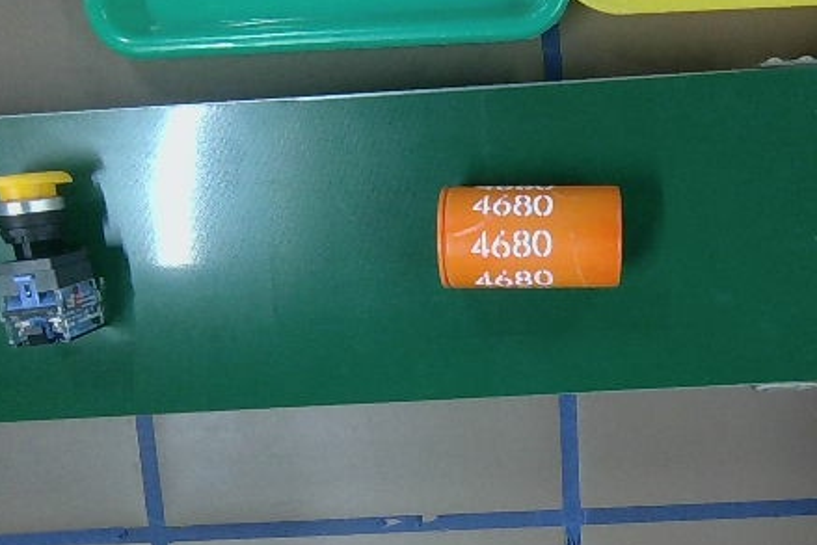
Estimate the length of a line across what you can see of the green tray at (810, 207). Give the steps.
True size ≈ 14.6 cm
Opposite edges: (456, 90), (470, 395)
Size in the image = √((470 - 456)² + (395 - 90)²) = 305 px
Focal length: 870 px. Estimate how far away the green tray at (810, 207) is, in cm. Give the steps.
Depth = focal length · true size / size in the image = 870 · 14.6 / 305 = 41.6 cm
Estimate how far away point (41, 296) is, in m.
0.397
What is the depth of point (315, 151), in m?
0.412
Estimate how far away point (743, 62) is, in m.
0.466
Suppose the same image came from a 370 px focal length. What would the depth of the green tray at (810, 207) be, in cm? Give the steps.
Depth = focal length · true size / size in the image = 370 · 14.6 / 305 = 17.7 cm
